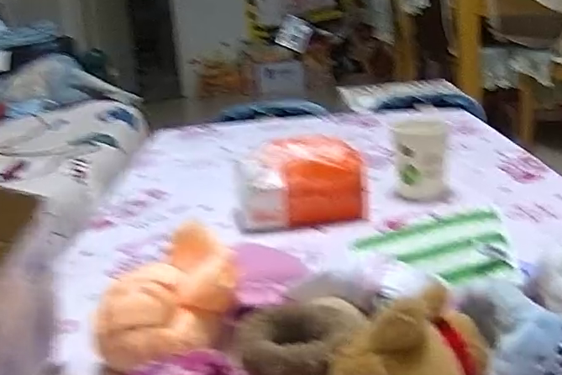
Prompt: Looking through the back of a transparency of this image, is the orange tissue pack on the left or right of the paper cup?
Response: right

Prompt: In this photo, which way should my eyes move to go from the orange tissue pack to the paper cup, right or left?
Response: right

